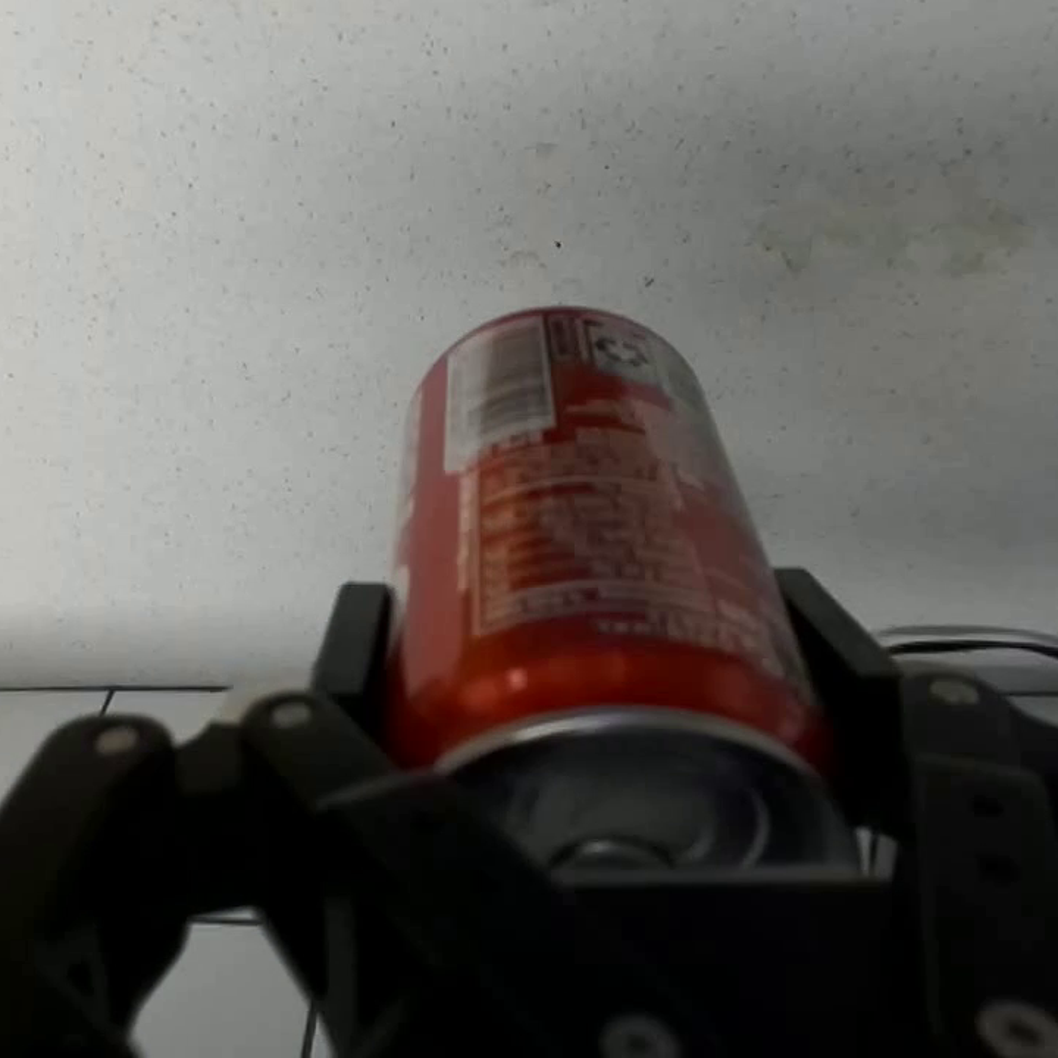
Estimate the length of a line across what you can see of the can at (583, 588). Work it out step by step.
Actual size ≈ 5.1 cm
Edges: (396, 591), (777, 585)
Size in pixels = √((777 − 396)² + (591 − 585)²) = 381 px
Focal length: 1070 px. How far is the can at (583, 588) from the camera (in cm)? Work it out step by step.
Depth = focal length × actual size ÷ size in pixels = 1070 × 5.1 ÷ 381 = 14.3 cm
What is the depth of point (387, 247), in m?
0.612
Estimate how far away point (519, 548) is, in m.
0.139
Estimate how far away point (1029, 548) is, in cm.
68.2
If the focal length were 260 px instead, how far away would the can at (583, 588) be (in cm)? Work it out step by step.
Depth = focal length × actual size ÷ size in pixels = 260 × 5.1 ÷ 381 = 3.5 cm
